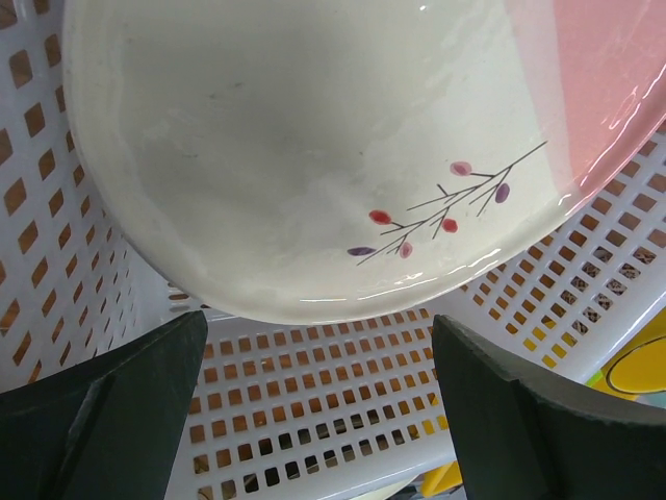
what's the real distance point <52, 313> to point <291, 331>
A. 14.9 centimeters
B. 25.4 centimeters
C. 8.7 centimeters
A.
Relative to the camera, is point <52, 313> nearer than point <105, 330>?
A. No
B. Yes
B.
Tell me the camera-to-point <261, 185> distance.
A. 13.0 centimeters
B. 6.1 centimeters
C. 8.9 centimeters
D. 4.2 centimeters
A.
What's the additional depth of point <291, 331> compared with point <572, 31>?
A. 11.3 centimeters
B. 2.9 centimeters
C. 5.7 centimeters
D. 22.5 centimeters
A.
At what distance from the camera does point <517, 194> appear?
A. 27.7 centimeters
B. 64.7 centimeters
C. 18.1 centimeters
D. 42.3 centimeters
C.
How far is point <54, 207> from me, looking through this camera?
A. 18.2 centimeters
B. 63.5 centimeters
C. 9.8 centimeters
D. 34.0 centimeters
C.
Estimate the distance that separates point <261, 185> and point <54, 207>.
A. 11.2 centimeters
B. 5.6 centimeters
B.
